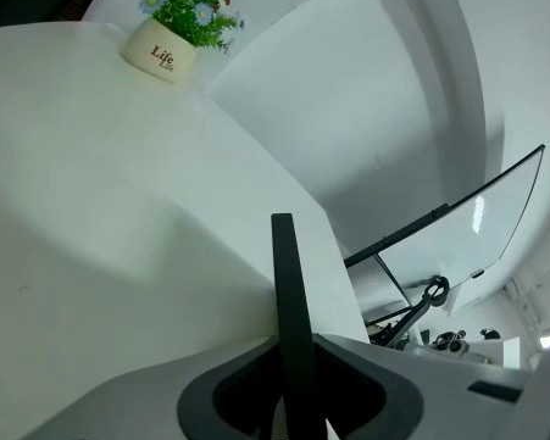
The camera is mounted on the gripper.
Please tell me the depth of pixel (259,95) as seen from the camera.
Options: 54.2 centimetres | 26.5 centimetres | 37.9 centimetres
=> 54.2 centimetres
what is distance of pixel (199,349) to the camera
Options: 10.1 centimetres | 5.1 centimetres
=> 10.1 centimetres
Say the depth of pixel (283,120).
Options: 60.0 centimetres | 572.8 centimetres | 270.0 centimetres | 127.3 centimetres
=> 60.0 centimetres
